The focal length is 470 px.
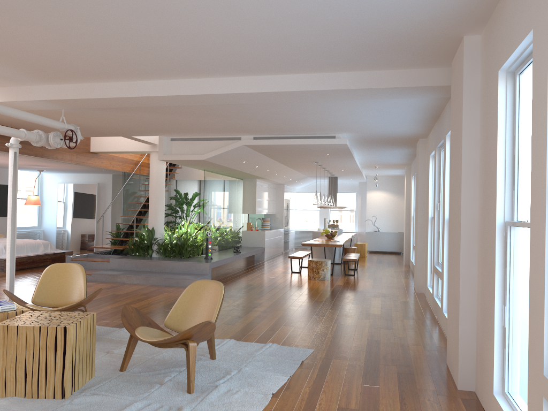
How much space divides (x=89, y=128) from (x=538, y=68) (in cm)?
720

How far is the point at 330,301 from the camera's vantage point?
7327 mm

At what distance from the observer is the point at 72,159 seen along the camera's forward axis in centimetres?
966

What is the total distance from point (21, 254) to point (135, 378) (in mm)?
8038

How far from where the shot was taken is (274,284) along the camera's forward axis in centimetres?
892

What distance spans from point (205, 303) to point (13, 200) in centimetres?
343

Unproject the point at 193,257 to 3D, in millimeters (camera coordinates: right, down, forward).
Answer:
(-1676, 1082, 9943)

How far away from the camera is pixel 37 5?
3.36 m

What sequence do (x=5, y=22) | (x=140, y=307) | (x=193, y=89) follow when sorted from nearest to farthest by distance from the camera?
1. (x=5, y=22)
2. (x=193, y=89)
3. (x=140, y=307)

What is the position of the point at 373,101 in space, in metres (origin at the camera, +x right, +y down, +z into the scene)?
(1.18, -1.24, 5.64)

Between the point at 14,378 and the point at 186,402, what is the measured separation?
4.06 feet

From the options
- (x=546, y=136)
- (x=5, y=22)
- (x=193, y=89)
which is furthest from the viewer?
(x=193, y=89)

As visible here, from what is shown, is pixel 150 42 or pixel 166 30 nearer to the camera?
pixel 166 30

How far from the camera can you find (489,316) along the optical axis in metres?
3.27

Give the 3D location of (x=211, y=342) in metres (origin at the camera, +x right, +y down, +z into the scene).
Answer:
(-0.56, 1.24, 4.29)

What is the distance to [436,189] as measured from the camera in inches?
267

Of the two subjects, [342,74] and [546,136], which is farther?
[342,74]

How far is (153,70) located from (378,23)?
242 centimetres

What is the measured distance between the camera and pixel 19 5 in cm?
337

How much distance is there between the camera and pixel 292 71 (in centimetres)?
482

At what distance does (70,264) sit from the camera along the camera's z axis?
539 cm

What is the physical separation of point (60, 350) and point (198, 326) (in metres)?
0.98
